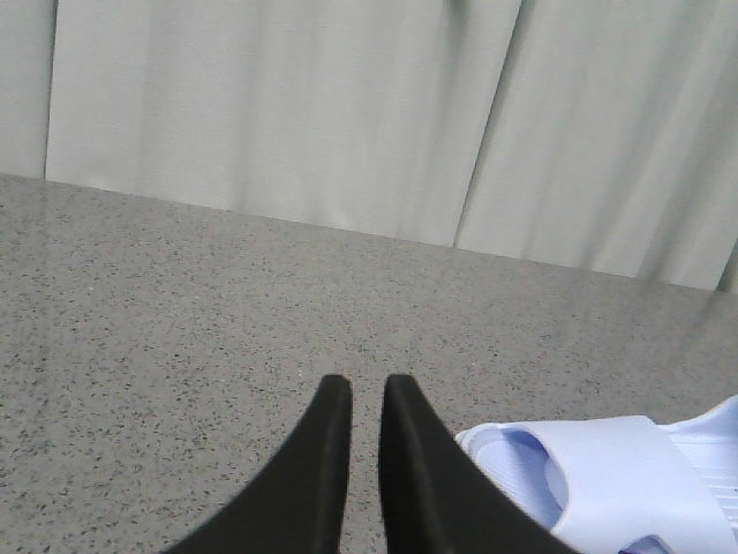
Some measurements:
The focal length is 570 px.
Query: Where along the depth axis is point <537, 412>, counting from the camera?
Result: Close to 41.1 cm.
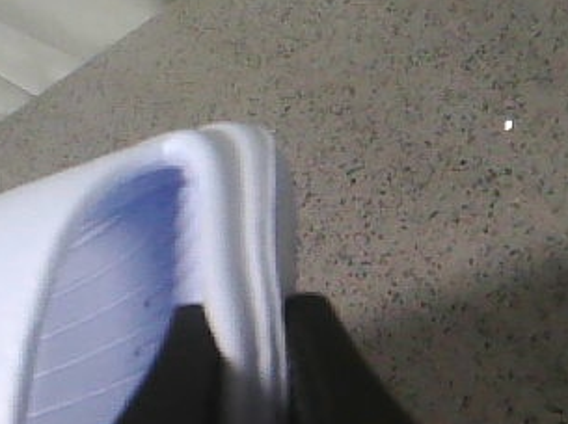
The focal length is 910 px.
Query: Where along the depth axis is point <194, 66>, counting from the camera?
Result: Close to 60.0 cm.
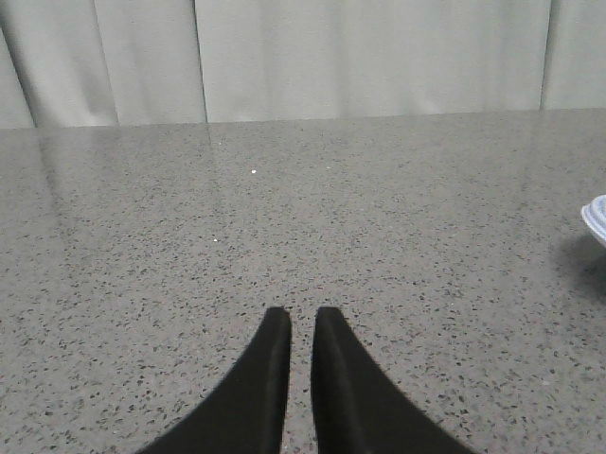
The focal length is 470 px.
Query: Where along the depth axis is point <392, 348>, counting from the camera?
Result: Close to 22.4 cm.
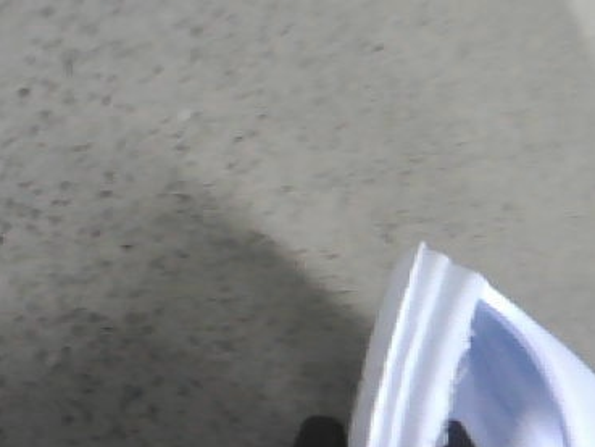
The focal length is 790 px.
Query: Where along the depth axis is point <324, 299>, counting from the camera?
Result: Close to 25.8 cm.
